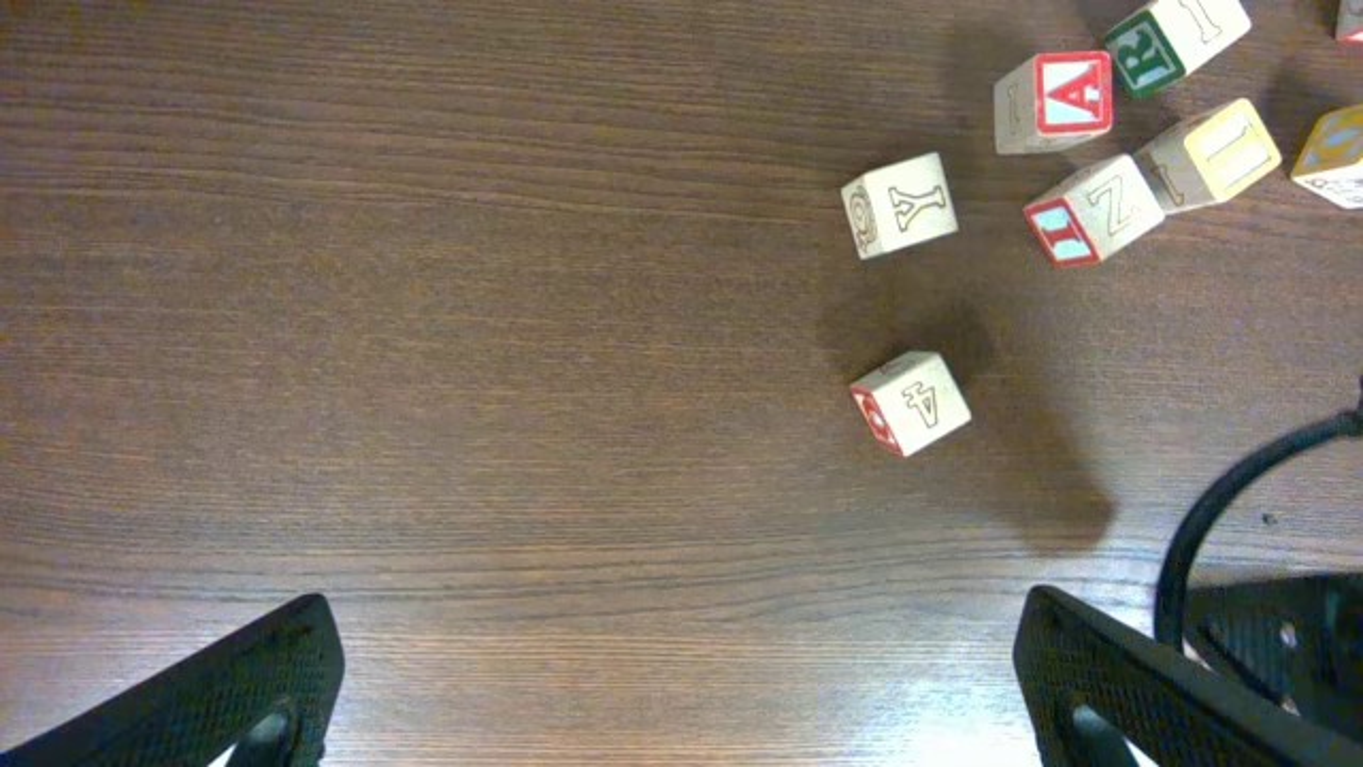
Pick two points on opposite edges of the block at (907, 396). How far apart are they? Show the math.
Real span ~ 3.5 cm
Opposite edges: (889, 362), (933, 442)
Apparent span = sqrt((933 - 889)**2 + (442 - 362)**2) = 91 px
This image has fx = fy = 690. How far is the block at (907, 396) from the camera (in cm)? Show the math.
Depth = focal length * real span / apparent span = 690 * 3.5 / 91 = 26.5 cm
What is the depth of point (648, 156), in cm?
28.0
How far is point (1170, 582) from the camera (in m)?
0.308
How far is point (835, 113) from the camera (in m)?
0.284
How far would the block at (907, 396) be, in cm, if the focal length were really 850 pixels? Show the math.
Depth = focal length * real span / apparent span = 850 * 3.5 / 91 = 32.7 cm
